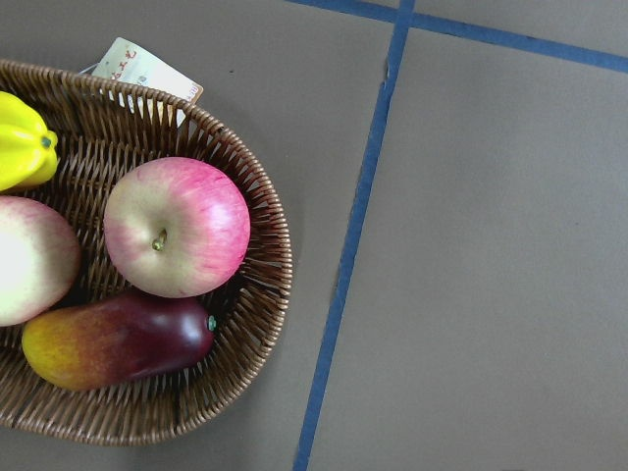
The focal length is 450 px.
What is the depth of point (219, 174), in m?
0.264
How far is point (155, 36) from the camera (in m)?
0.318
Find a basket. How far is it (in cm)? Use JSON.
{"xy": [112, 127], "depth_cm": 30.2}
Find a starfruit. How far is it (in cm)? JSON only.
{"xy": [26, 141], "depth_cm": 26.9}
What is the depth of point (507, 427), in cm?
32.5
